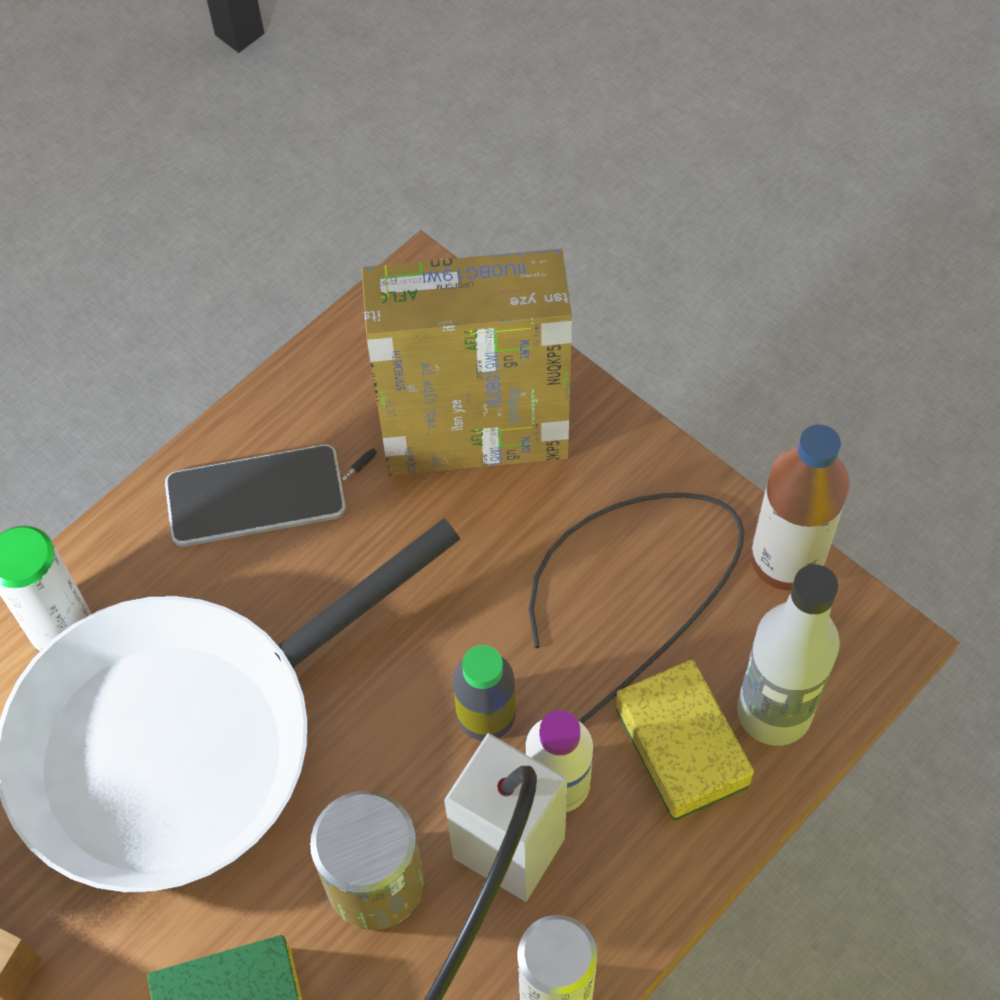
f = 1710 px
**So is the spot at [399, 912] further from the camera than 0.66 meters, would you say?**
yes

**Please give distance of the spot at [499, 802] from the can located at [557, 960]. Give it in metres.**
approx. 0.11 meters

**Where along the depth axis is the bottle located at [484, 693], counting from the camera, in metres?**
approx. 1.28 meters

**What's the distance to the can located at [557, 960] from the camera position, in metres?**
approx. 1.14 meters

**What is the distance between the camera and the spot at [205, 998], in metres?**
approx. 1.22 meters

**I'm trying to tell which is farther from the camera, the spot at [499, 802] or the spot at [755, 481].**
the spot at [755, 481]

